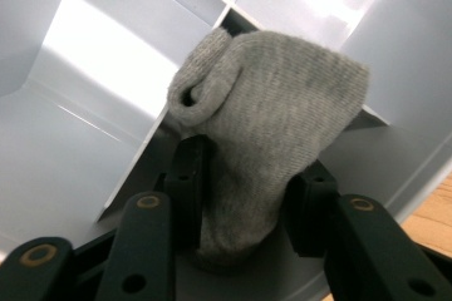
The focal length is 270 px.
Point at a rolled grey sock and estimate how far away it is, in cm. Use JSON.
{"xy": [265, 118], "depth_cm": 7.5}
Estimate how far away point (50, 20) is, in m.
0.116
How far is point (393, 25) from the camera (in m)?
0.104
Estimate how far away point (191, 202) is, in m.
0.068
